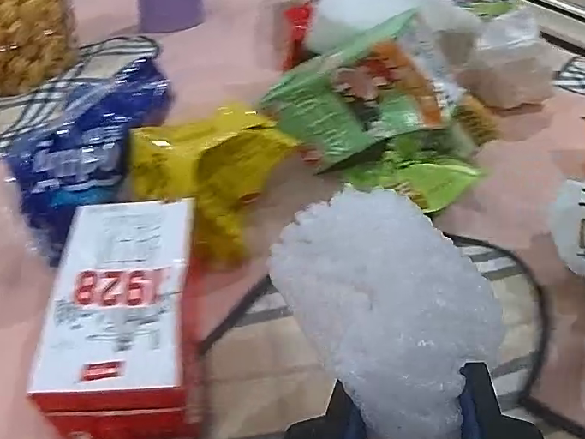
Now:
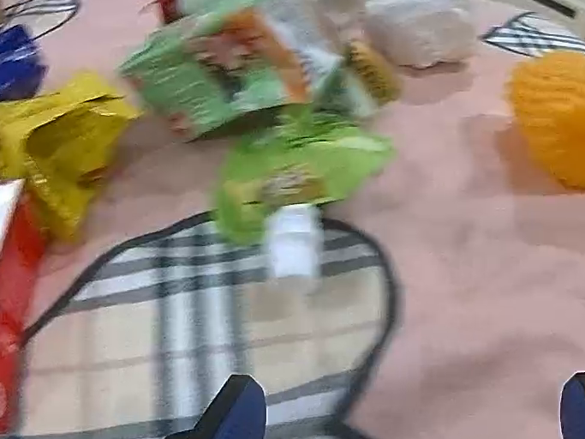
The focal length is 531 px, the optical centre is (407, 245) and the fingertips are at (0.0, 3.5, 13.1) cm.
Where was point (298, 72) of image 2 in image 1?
[433, 99]
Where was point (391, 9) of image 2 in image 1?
[483, 55]
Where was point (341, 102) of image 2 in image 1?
[445, 141]
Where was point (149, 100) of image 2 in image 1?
[286, 132]
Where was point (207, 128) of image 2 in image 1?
[341, 157]
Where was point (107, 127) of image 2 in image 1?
[271, 153]
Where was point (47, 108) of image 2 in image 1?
[208, 133]
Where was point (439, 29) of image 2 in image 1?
[525, 74]
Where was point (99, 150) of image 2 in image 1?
[258, 175]
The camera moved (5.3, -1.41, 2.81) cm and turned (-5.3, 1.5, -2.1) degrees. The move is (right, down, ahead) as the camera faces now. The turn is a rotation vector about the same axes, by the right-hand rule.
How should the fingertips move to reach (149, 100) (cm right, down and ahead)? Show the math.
In image 1: (286, 132)
Lens distortion: too large to triangulate
Depth by eye ~ 20.7 cm
Right of the camera ~ -11.3 cm
Down from the camera ~ -6.4 cm
From the fingertips = (right, down, depth) - fingertips = (-11.3, -6.4, 20.7) - (0.0, 3.5, 13.1) = (-11.3, -9.9, 7.6) cm
Between the fingers? no
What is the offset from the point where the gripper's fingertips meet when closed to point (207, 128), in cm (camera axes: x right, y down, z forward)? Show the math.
In image 1: (341, 157)
Lens distortion: too large to triangulate
Depth by eye ~ 21.3 cm
Right of the camera ~ -8.6 cm
Down from the camera ~ -5.0 cm
From the fingertips = (right, down, depth) - fingertips = (-8.6, -5.0, 21.3) - (0.0, 3.5, 13.1) = (-8.6, -8.5, 8.2) cm
Between the fingers? no
